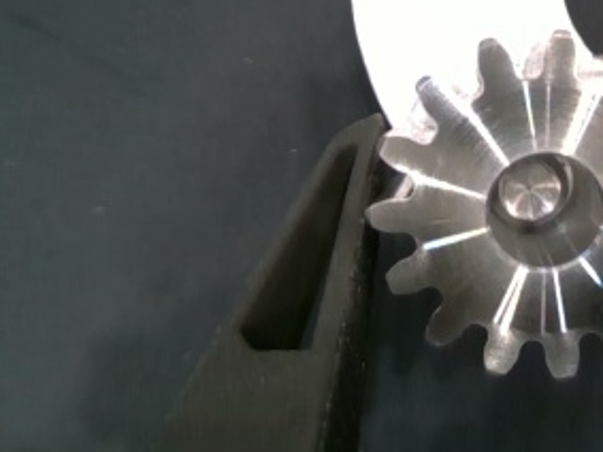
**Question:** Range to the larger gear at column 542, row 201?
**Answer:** around 9.0 centimeters

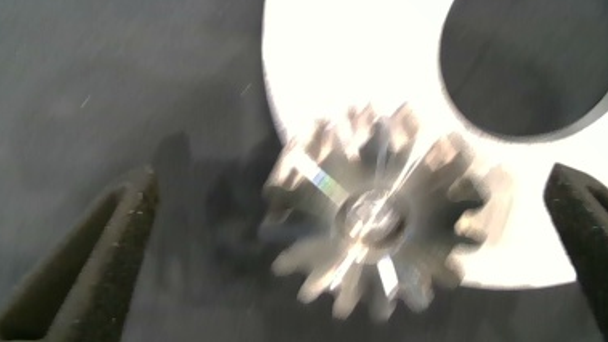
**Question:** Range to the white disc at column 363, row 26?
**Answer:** around 13.8 centimeters

